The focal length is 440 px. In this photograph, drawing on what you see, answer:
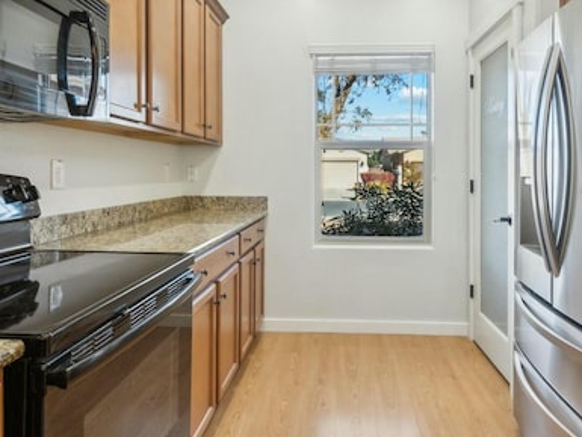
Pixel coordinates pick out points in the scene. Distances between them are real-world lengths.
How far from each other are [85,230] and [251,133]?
5.06 ft

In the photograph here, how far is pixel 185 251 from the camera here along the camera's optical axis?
162 centimetres

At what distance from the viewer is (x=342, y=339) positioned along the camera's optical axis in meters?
3.27

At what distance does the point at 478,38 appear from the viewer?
2.76 metres

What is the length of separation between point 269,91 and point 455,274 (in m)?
1.96

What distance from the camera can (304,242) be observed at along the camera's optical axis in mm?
3382

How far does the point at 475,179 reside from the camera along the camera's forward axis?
3.04 m

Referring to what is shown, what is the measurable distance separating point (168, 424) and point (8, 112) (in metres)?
1.05

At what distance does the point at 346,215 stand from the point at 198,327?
182cm

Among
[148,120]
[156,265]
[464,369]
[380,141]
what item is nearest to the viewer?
[156,265]

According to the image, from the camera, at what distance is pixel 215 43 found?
121 inches

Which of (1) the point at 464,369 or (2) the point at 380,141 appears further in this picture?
(2) the point at 380,141

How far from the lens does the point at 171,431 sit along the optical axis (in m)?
1.44

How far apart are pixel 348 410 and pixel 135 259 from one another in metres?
1.42

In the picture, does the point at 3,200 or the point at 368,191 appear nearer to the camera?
the point at 3,200

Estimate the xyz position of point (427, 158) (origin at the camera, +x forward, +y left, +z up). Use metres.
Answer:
(3.23, -1.03, 0.46)

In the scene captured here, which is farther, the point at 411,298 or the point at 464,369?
the point at 411,298

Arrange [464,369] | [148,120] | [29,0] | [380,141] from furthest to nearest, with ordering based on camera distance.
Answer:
[380,141] > [464,369] > [148,120] > [29,0]

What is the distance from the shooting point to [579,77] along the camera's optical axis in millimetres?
1276

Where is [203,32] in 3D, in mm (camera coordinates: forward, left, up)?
(2791, 558, 1200)

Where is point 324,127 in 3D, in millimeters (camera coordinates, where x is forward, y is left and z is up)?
(3348, -264, 707)

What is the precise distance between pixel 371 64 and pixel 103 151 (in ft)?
6.47

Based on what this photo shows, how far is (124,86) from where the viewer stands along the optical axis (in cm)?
183
